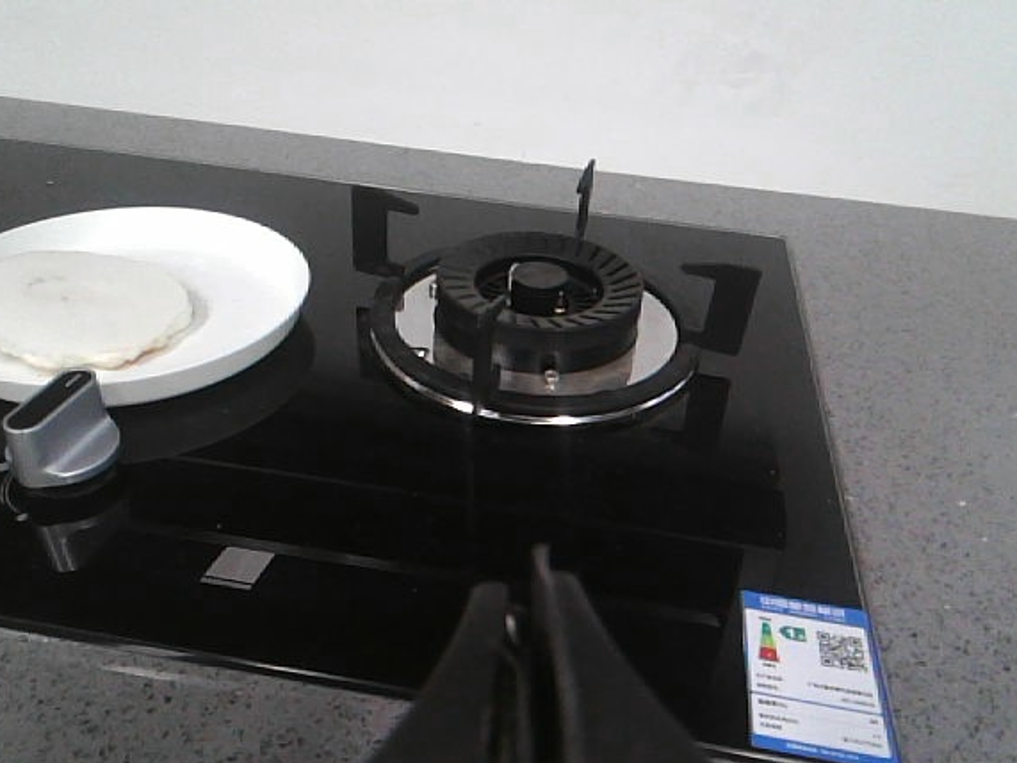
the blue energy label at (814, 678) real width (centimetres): 5
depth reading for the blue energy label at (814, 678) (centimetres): 30
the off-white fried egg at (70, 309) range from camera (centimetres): 42
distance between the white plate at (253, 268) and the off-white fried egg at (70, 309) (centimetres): 10
